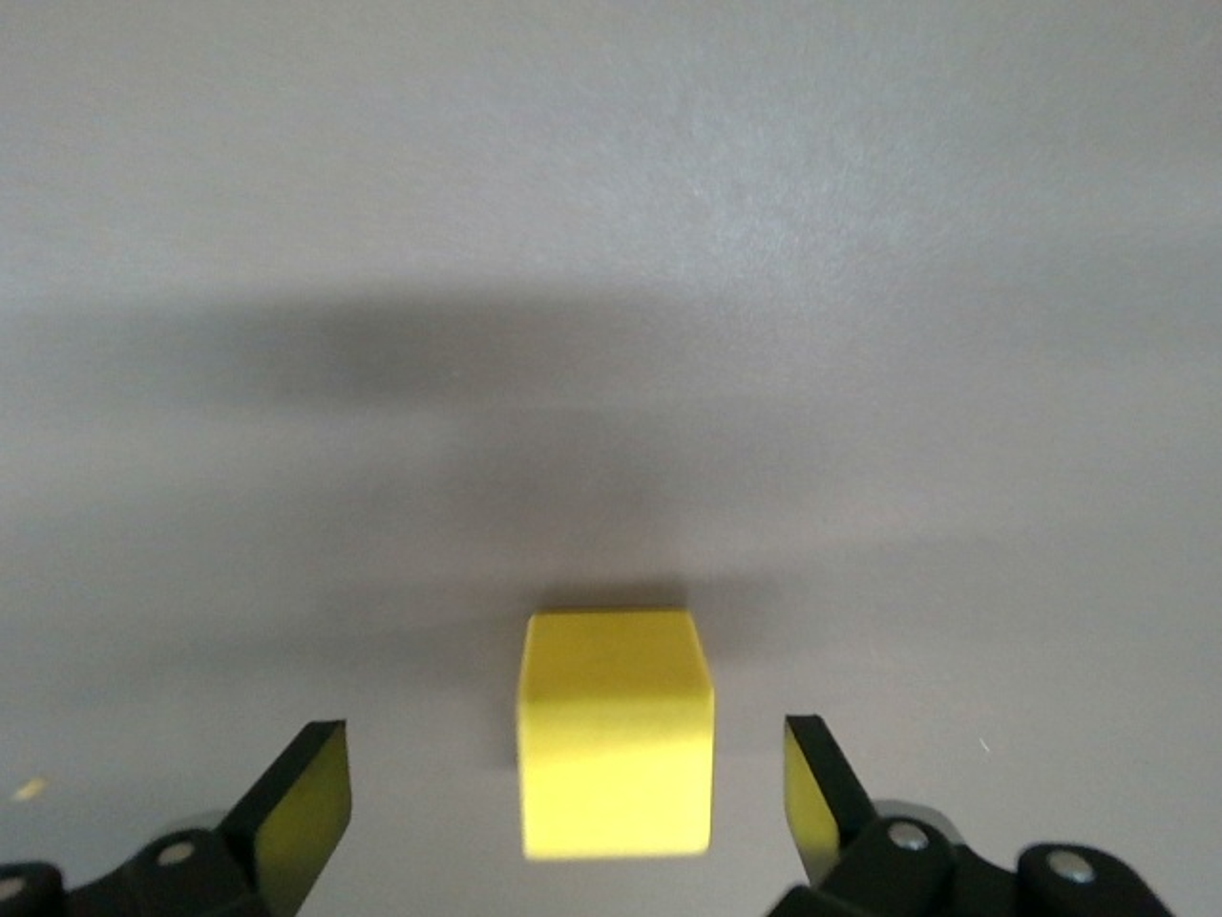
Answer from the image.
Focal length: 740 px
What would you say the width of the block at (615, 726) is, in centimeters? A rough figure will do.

5

